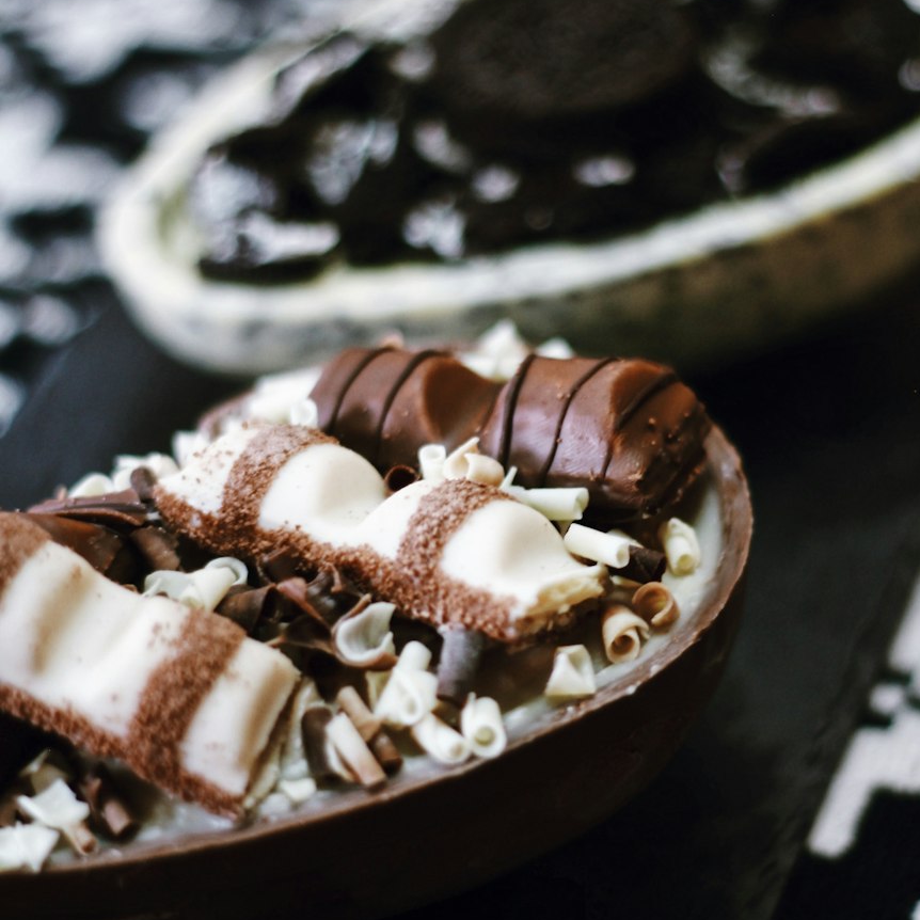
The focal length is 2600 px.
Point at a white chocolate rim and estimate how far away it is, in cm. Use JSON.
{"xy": [555, 268], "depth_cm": 37.9}
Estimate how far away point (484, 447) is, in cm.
31.4
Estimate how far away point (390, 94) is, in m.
0.429
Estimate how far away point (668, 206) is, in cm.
38.7
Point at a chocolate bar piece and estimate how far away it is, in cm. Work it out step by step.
Pixel: (380, 530)
Endpoints: (162, 479), (597, 595)
Span in pixels = sqrt((597 - 162)^2 + (595 - 479)^2) = 450 px
Real span: about 5.2 cm
Depth = focal length * real span / span in pixels = 2600 * 5.2 / 450 = 30.0 cm
